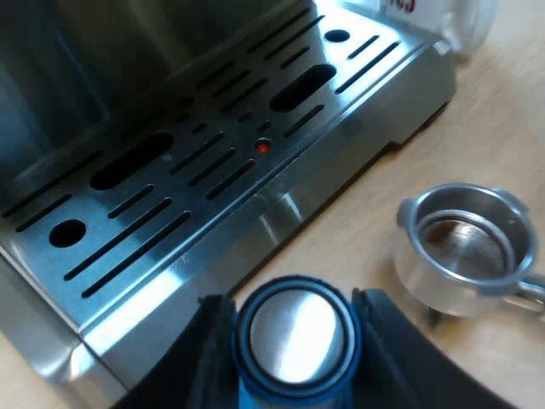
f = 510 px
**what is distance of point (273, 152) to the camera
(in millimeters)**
Close to 295 mm.

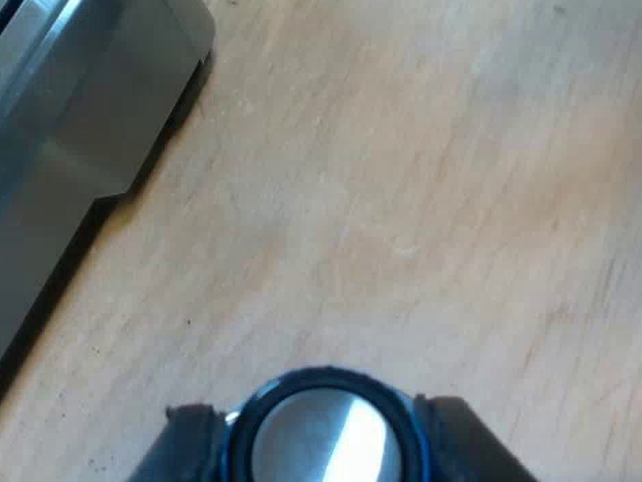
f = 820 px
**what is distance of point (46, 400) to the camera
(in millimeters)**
Close to 211 mm.

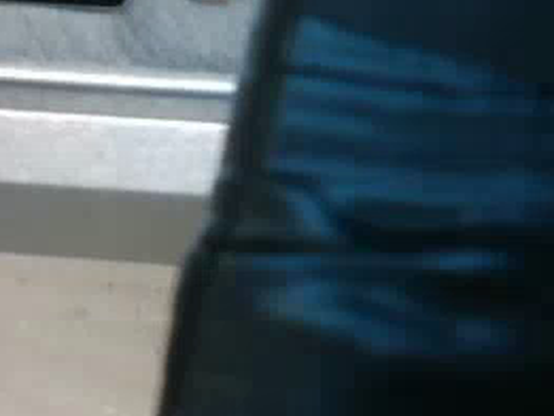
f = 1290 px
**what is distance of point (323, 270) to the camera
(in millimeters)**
Close to 71 mm.

